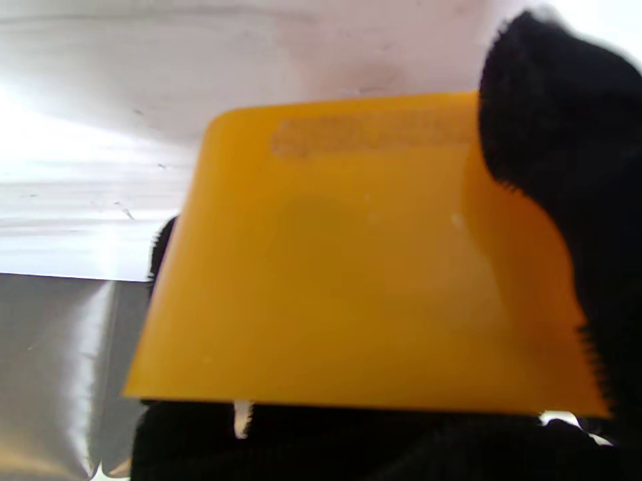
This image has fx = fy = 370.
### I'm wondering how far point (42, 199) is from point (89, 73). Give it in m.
I get 0.122 metres.

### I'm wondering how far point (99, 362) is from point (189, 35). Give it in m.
I get 0.358 metres.

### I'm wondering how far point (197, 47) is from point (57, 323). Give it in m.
I get 0.354 metres.

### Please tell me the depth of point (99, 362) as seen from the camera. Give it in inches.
About 14.7 inches.

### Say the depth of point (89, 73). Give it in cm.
13.1 centimetres.

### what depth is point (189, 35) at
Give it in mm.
The depth is 115 millimetres.

